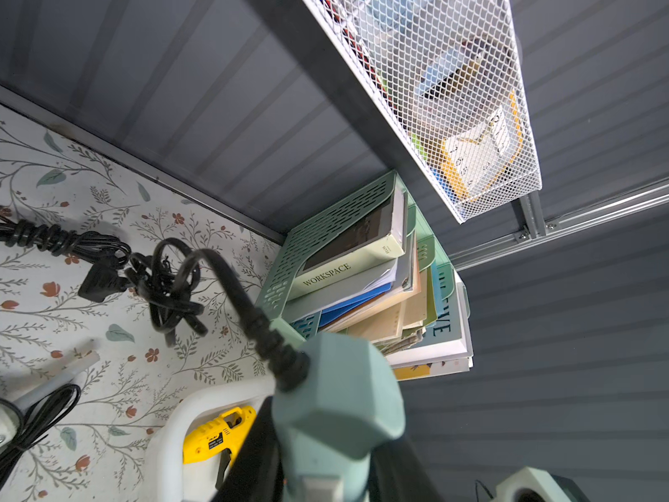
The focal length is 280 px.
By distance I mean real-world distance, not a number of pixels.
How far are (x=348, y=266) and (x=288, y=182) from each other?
0.197 m

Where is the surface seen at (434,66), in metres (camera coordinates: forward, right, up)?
(0.244, 0.085, 0.147)

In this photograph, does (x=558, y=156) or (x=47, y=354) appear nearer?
(x=47, y=354)

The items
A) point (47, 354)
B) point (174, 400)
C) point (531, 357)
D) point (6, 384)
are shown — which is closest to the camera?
point (6, 384)

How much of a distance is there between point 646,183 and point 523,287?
0.294 m

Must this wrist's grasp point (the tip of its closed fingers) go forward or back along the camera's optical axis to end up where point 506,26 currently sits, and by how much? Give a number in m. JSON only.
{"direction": "forward", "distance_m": 0.119}

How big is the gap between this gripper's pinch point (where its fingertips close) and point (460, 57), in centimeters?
27.1

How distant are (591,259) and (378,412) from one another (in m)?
0.805

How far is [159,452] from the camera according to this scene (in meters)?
0.231

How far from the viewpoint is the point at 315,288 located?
19.25 inches

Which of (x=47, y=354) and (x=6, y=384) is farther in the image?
(x=47, y=354)

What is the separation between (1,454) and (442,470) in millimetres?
779

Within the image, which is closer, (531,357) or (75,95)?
(75,95)

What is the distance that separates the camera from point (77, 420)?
27.7 centimetres

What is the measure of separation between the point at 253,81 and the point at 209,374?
38.4 centimetres

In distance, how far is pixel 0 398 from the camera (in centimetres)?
22.2

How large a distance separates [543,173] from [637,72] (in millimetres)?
177

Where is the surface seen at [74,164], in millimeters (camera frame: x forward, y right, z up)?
(347, -336, 104)

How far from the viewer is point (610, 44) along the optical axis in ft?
1.182

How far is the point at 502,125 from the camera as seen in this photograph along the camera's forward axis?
0.998ft

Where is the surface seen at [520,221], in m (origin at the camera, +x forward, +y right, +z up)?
(0.692, 0.442, 0.066)

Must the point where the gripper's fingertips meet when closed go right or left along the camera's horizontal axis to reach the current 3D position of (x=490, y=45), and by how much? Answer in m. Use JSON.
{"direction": "right", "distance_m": 0.128}

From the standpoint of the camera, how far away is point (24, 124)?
1.042 feet

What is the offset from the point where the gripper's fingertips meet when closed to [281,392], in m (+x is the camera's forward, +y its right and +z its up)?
(-0.024, -0.010, 0.017)

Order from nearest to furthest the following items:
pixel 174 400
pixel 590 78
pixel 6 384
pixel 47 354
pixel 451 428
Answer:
pixel 6 384 < pixel 47 354 < pixel 174 400 < pixel 590 78 < pixel 451 428

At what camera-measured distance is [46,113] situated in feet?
1.147

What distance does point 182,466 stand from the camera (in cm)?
23.5
